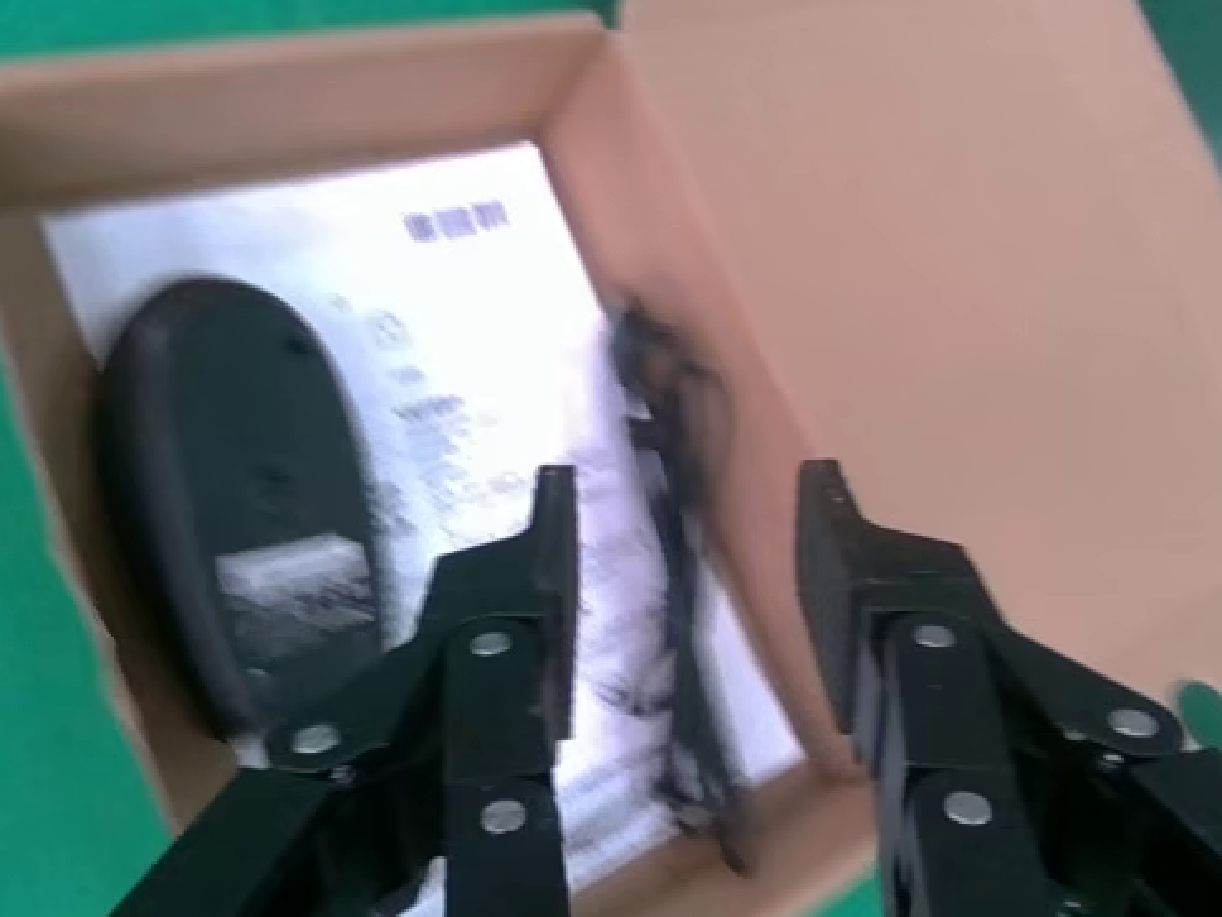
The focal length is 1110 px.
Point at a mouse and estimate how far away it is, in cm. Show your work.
Position in the image: (241, 488)
Opposite edges: (124, 557), (368, 469)
Size in pixels = sqrt((368 - 124)**2 + (557 - 469)**2) = 259 px
Real size ~ 6.0 cm
Distance from the camera = focal length * real size / size in pixels = 1110 * 6.0 / 259 = 25.7 cm
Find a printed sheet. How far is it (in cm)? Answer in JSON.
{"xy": [435, 324], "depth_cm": 32.3}
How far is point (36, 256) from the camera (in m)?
0.276
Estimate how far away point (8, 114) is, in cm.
25.0
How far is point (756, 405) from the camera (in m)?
0.309
